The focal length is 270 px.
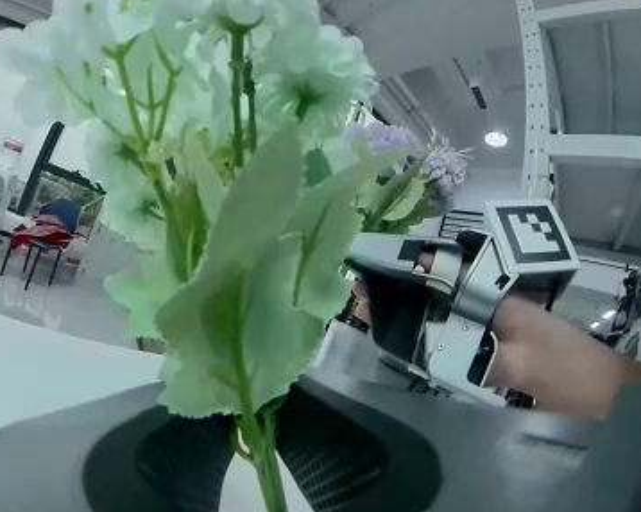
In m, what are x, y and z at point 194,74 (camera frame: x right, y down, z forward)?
(-0.035, -0.056, 0.066)

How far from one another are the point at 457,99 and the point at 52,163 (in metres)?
6.243

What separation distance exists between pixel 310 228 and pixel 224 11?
0.070 m

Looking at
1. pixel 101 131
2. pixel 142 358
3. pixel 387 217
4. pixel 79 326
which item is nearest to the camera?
pixel 101 131

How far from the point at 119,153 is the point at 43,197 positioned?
3.572 meters

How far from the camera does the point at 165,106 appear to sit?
0.219ft

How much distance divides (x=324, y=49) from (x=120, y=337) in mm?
2278

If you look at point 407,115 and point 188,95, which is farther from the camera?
point 407,115

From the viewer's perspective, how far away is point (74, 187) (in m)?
2.189

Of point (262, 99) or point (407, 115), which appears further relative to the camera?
point (407, 115)

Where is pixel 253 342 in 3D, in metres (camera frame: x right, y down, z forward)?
(-0.018, 0.025, 0.073)

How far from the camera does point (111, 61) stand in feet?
0.179

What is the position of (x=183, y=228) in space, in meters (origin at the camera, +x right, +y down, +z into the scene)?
(-0.041, -0.008, 0.074)

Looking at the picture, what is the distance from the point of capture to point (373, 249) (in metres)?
0.238

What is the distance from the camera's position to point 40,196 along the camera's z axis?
194.2cm

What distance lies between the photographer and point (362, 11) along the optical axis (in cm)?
163.2

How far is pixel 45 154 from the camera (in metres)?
1.889

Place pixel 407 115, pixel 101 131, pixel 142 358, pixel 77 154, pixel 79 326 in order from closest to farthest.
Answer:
pixel 101 131, pixel 142 358, pixel 79 326, pixel 77 154, pixel 407 115

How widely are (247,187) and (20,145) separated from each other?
316.7 cm

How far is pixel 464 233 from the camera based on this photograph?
0.693 feet

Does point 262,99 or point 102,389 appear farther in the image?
point 102,389

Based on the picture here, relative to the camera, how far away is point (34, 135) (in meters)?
1.676

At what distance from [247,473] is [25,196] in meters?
3.558
